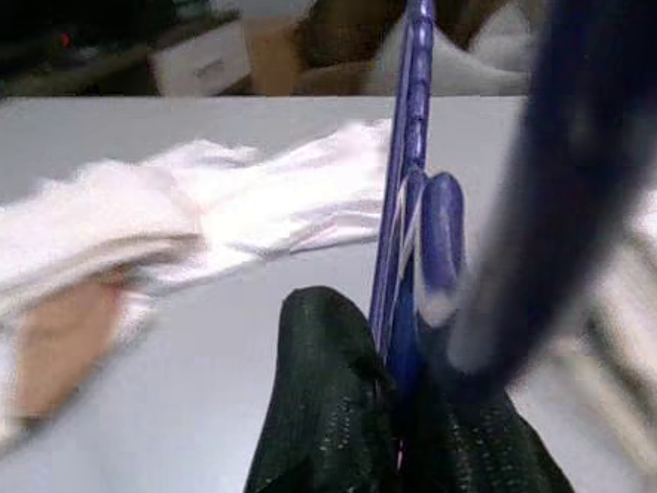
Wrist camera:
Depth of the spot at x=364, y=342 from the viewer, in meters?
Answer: Approx. 0.081 meters.
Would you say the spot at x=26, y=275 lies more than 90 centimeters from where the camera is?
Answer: No.
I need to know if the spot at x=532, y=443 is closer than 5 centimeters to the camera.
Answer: No.
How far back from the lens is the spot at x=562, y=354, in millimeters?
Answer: Approx. 298 millimeters.
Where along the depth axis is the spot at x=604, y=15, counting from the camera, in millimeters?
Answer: Approx. 47 millimeters.
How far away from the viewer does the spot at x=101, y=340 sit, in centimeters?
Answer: Approx. 35.0 centimeters.
